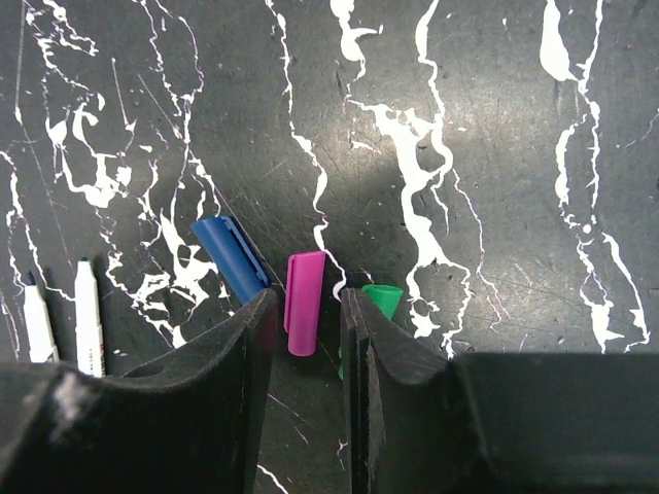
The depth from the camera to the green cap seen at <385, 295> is 149 millimeters.
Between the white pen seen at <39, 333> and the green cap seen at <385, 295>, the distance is 154 millimeters.
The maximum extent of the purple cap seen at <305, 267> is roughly 41 millimeters.
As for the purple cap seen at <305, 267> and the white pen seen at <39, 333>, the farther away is the white pen.
